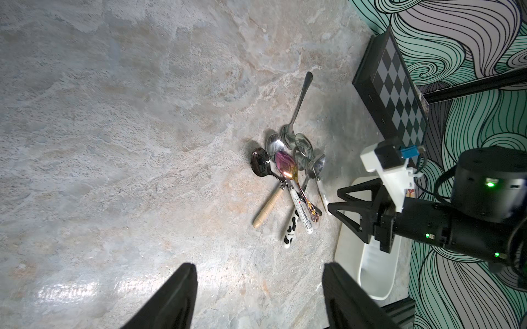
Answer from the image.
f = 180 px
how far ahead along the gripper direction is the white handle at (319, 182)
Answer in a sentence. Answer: Along the gripper's pointing direction, the white handle at (319, 182) lies ahead of the fingertips by 26.1 cm.
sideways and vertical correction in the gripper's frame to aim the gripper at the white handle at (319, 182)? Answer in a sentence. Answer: The in-plane displacement from the gripper axis to the white handle at (319, 182) amounts to 12.1 cm right and 10.7 cm down.
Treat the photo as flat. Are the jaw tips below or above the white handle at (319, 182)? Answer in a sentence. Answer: In the photo, the jaw tips are below the white handle at (319, 182).
